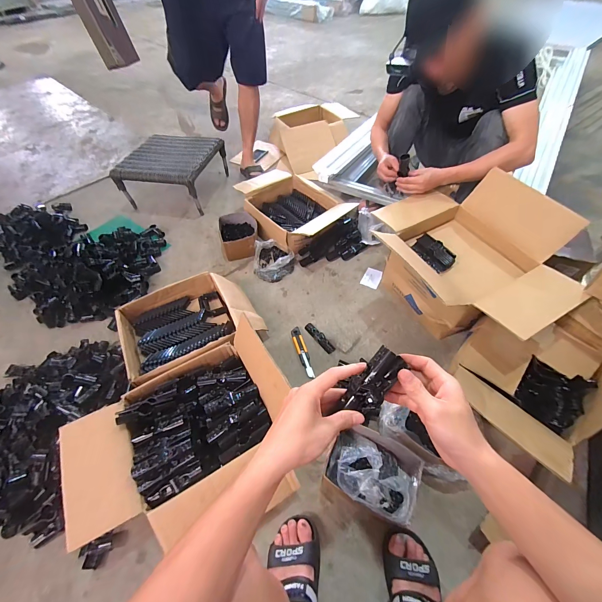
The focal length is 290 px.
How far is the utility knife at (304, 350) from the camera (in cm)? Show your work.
Opposite edges: (293, 328), (312, 378)
Physical size across the line of sight: about 17.5 cm
Size in pixels = sqrt((312 - 293)^2 + (378 - 328)^2) = 53 px
Distance from the camera = focal length * physical size / size in pixels = 290 * 17.5 / 53 = 95.8 cm
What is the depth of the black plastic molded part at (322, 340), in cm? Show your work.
Opposite edges: (307, 324), (333, 352)
Physical size across the line of sight: about 13.0 cm
Size in pixels = sqrt((333 - 307)^2 + (352 - 324)^2) = 38 px
Distance from the camera = focal length * physical size / size in pixels = 290 * 13.0 / 38 = 99.2 cm
